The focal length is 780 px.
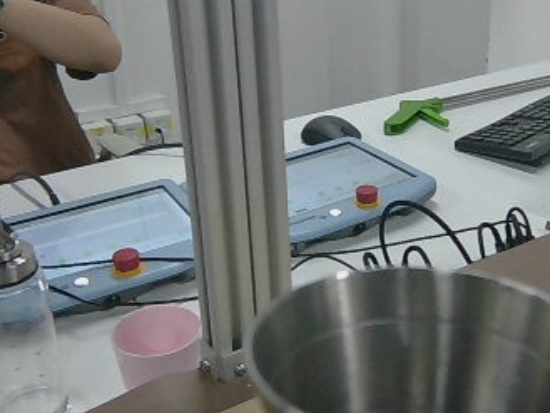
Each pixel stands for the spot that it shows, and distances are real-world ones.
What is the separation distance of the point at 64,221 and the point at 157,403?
491 mm

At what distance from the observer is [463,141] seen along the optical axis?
3.965ft

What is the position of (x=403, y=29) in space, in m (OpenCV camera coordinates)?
(0.438, -0.604, 2.604)

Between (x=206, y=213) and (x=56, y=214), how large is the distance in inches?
21.30

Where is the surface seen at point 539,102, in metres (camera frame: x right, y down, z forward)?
(0.467, -0.183, 1.339)

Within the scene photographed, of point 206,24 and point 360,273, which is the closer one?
point 360,273

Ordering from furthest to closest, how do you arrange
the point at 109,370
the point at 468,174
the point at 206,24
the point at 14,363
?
the point at 468,174 → the point at 109,370 → the point at 14,363 → the point at 206,24

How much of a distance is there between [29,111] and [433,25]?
1481 millimetres

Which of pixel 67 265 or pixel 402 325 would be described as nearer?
pixel 402 325

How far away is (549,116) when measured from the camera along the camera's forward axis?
126.6cm

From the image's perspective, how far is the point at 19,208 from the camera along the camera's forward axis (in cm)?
109.8

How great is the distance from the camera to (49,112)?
4.836 ft

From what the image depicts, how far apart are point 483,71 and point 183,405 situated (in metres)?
2.052

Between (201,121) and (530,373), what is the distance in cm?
34.5

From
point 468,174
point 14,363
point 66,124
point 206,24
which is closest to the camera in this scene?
point 206,24

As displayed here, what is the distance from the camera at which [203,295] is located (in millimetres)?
550

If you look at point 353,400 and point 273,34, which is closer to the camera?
point 353,400

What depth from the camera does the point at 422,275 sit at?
187 mm

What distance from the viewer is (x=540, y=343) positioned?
16.9cm

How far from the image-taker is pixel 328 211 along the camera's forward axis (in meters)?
0.975

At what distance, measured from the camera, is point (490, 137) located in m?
1.200

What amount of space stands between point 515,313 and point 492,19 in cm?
229.3

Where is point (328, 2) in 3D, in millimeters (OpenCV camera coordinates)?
(194, -743, 2802)
